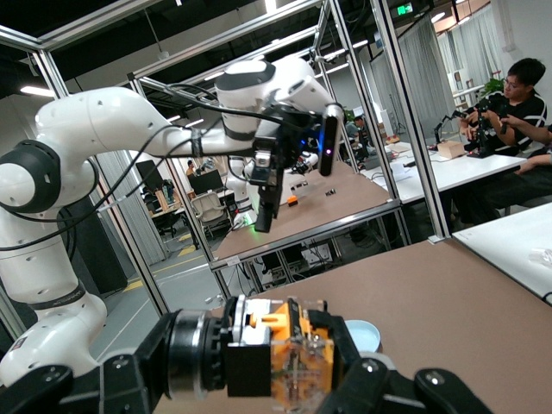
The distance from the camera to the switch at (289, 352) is 12.2 cm.
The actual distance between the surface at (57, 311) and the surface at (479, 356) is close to 86.2 cm.
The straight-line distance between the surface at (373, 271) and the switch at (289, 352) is 115.4 cm.
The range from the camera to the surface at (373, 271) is 121.1 cm.
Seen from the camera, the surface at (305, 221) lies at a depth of 215.0 cm.
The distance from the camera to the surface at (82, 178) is 60.3 cm.
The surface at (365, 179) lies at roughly 267.7 cm from the camera.
